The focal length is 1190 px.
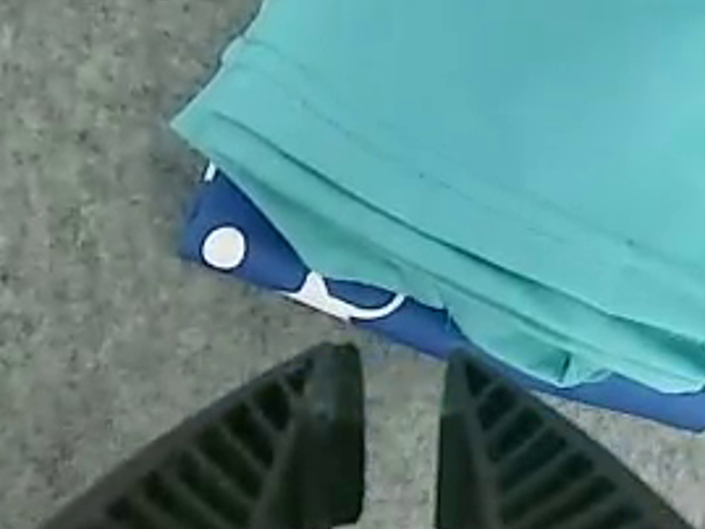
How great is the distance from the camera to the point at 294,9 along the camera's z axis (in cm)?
26.3

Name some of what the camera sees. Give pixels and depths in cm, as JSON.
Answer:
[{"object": "folded teal shirt", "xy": [577, 85], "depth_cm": 27.6}, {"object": "folded blue shirt", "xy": [344, 271], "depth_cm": 27.5}]

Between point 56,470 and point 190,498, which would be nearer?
point 190,498

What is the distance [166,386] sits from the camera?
0.296 metres

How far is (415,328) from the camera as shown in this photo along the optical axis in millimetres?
295

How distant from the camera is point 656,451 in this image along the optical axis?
1.091 ft

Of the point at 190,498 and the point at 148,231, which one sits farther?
the point at 148,231

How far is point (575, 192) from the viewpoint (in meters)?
0.273

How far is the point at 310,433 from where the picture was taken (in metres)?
0.121

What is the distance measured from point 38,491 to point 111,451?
0.061 feet

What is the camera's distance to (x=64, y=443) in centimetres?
29.1

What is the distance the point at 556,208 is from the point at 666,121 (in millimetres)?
36

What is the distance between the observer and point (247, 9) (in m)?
0.296

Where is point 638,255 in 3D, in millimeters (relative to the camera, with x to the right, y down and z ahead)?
(66, -2, 272)

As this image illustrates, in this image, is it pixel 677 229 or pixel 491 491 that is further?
pixel 677 229

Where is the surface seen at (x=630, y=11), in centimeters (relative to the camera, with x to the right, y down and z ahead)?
(6.7, -6.1, 28.0)

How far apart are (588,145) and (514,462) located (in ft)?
0.570

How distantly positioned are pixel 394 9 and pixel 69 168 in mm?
87
